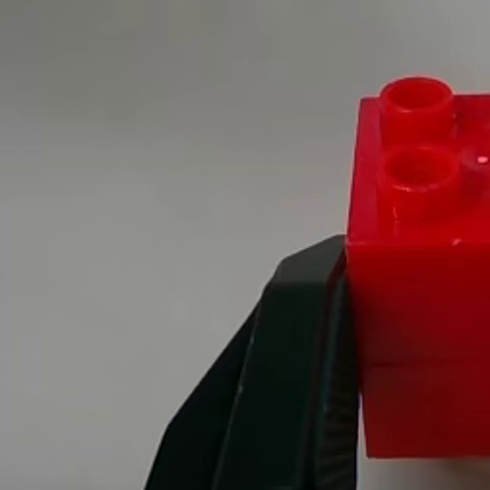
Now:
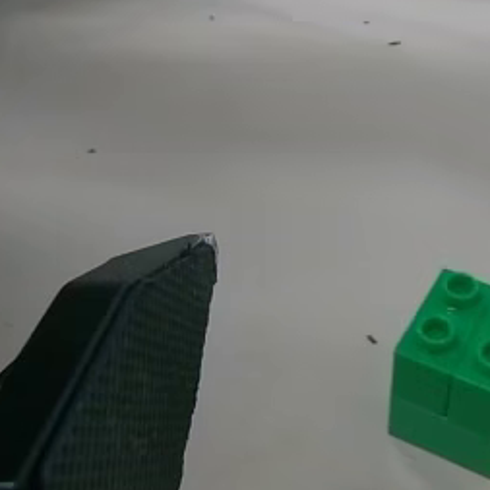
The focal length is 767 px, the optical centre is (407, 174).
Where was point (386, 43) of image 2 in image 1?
out of view
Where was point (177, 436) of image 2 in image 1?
on the gripper
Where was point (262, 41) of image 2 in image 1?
out of view
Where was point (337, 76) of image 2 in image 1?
out of view
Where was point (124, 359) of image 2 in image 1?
on the gripper
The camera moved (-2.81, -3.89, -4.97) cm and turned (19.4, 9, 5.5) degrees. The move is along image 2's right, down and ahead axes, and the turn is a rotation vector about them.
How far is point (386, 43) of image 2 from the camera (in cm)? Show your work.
Match in image 1: out of view, so can't triangulate
Estimated depth ~ 34.3 cm
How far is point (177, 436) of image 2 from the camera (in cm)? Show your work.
Match in image 1: it moves with the camera, so can't triangulate
Estimated depth ~ 8.6 cm
